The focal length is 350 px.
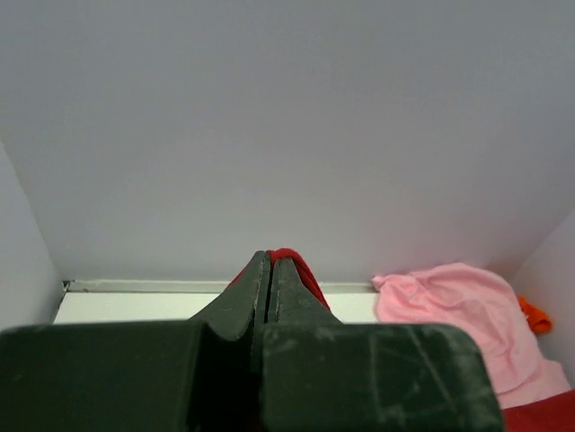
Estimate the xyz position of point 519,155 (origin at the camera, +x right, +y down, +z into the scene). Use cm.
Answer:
(46.5, -13.3, 70.5)

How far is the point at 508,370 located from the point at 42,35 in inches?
42.04

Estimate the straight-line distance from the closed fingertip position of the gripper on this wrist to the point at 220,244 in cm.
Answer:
65.1

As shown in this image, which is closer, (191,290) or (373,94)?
(373,94)

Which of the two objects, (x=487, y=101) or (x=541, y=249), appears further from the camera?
(x=541, y=249)

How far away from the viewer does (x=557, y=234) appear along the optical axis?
87.0 cm

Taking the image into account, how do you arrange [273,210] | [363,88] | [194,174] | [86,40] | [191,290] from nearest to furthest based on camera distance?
[86,40], [363,88], [194,174], [273,210], [191,290]

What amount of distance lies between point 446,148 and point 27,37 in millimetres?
694

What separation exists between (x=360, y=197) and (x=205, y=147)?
32.9 centimetres

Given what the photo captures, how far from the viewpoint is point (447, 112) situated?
62.1cm

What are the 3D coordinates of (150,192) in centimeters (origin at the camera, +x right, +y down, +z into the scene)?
(-26.5, -5.5, 66.6)

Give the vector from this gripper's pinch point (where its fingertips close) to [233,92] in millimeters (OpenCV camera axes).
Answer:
(-84, -219, 404)

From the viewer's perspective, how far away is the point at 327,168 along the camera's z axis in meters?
0.68

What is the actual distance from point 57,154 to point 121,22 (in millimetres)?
258

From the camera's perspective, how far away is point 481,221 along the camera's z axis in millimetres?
829

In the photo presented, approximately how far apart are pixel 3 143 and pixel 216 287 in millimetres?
496

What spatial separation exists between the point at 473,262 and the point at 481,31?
0.60m

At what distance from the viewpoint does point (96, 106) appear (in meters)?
0.54

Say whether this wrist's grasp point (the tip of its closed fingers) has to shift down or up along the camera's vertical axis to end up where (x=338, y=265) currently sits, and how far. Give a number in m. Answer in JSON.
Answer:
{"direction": "down", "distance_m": 0.093}

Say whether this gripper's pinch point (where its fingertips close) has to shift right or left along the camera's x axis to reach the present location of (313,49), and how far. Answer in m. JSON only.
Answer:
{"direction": "right", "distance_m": 0.040}

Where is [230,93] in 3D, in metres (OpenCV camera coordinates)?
(-0.094, -0.202, 0.554)

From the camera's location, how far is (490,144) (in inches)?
26.74

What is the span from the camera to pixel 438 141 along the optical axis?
66.1 centimetres

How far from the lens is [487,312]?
0.86m

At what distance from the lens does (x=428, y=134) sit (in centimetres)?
64.7

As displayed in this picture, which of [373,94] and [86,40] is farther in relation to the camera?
[373,94]

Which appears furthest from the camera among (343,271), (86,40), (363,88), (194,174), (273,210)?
(343,271)
